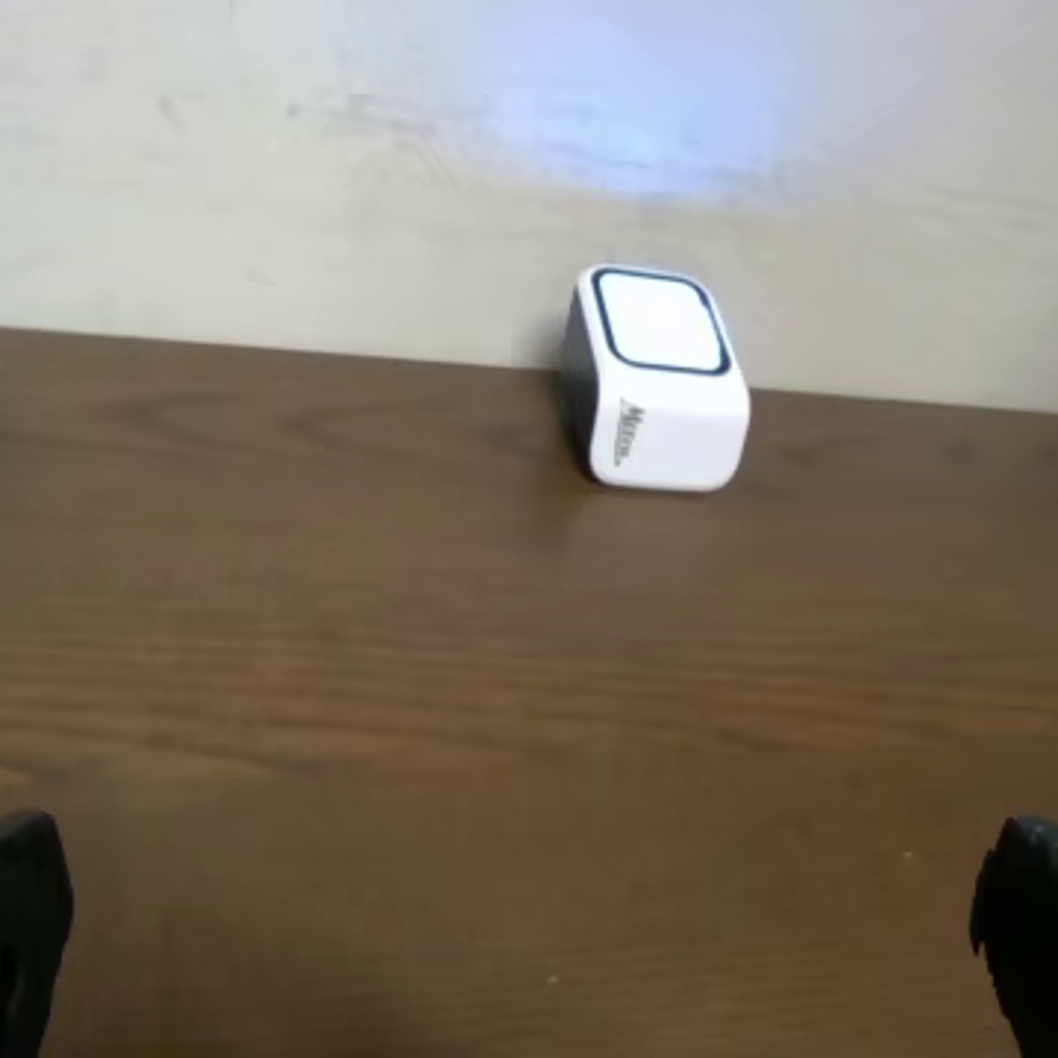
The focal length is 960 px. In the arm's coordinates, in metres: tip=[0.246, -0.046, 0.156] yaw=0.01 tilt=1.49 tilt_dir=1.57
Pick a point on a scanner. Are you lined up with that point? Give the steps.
Scanner: pixel (659, 377)
Where the gripper would land if lowered straight down: below the picture
Error right in the picture ≈ 0.092 m
Error up in the picture ≈ 0.406 m
Picture right, in the arm's axes = (cos(yaw), sin(yaw)) = (cos(0.01), sin(0.01)) = (1.000, 0.010)
Picture up, in the arm's axes = (-sin(yaw), cos(yaw)) = (-0.010, 1.000)
Move = error right × picture right + error up × picture up = 0.092 × (1.000, 0.010) + 0.406 × (-0.010, 1.000) = (0.088, 0.407) m
Goal = tip + move = (0.246, -0.046) + (0.088, 0.407) = (0.334, 0.361) m
Length of the move = √(0.088² + 0.407²) = 0.416 m
Lined up (within 0.02 m)? 0.416 ≥ 0.02, so no
